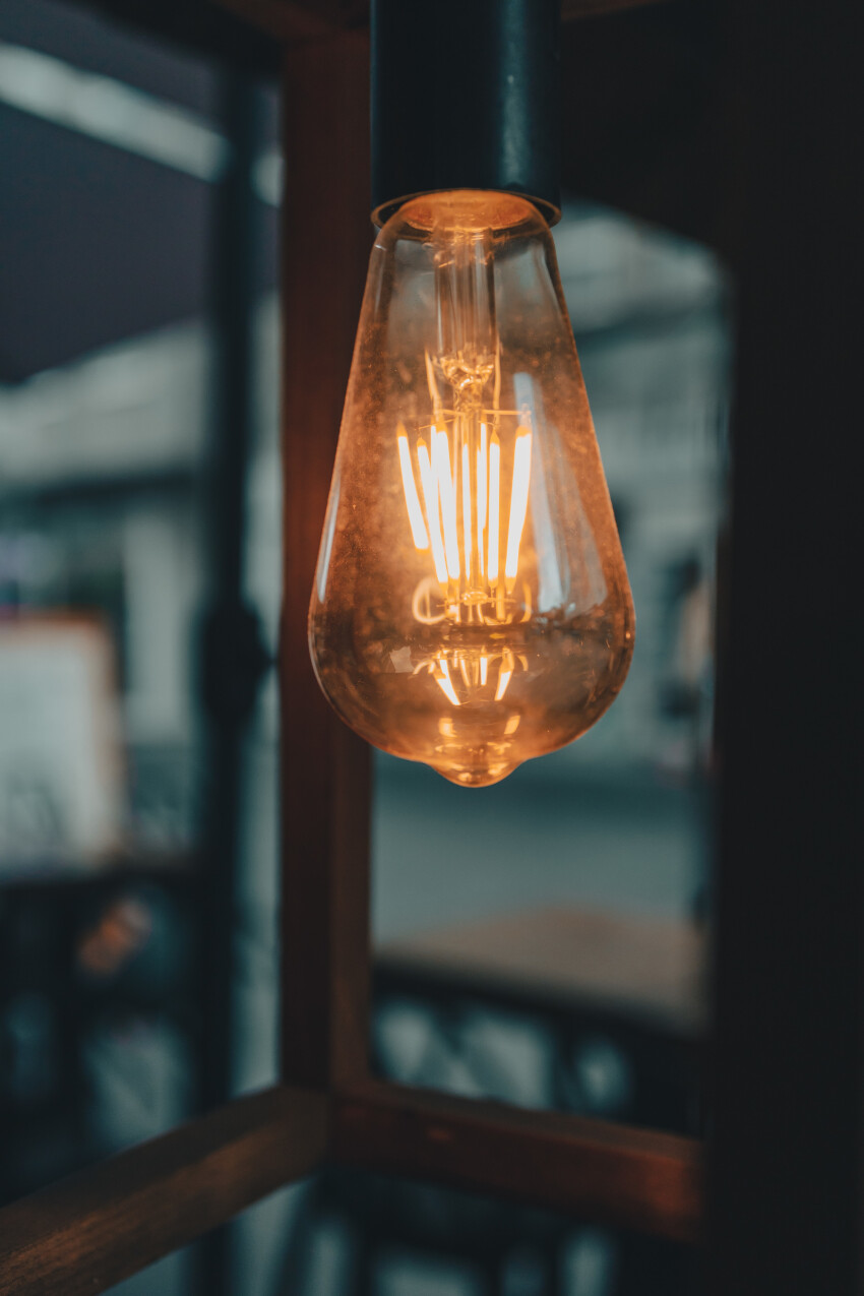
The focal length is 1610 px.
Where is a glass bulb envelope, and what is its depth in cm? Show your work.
Position in the image: (471, 502)
Edge pixels: (460, 191), (476, 782)
Size in pixels = √((476 − 460)² + (782 − 191)²) = 591 px
True size ≈ 11.6 cm
Distance from the camera = focal length × true size / size in pixels = 1610 × 11.6 / 591 = 31.6 cm
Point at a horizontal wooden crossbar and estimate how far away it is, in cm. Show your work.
Position in the image: (528, 1156)
Edge pixels: (333, 1115), (701, 1192)
Size in pixels = √((701 − 333)² + (1192 − 1115)²) = 376 px
True size ≈ 9.4 cm
Distance from the camera = focal length × true size / size in pixels = 1610 × 9.4 / 376 = 40.2 cm
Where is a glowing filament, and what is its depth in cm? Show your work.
Position in the image: (446, 500)
Edge pixels: (439, 432), (454, 579)
Size in pixels = √((454 − 439)² + (579 − 432)²) = 148 px
True size ≈ 2.9 cm
Distance from the camera = focal length × true size / size in pixels = 1610 × 2.9 / 148 = 31.5 cm
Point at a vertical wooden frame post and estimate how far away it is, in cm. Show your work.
Position in the image: (311, 452)
Edge pixels: (319, 41), (319, 1083)
Size in pixels = 1083 − 41 = 1042 px
True size ≈ 27.2 cm
Distance from the camera = focal length × true size / size in pixels = 1610 × 27.2 / 1042 = 42.0 cm
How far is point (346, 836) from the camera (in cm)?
42.2
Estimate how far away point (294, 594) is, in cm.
41.5
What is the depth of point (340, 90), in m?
0.409
